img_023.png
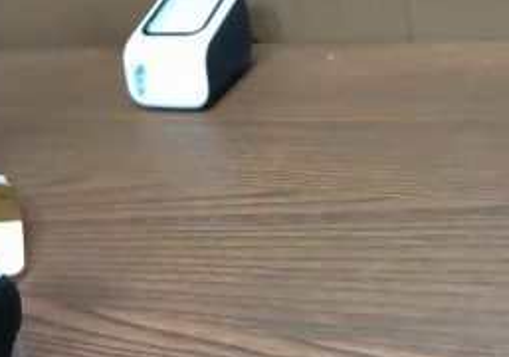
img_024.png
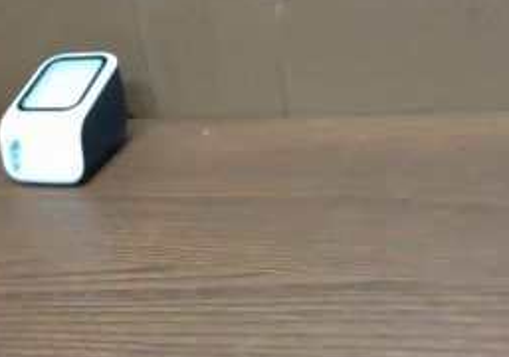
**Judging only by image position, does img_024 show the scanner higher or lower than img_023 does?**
Lower.

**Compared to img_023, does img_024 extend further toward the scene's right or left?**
Right.

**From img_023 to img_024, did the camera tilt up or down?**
Up.

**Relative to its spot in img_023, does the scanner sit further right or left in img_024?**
Left.

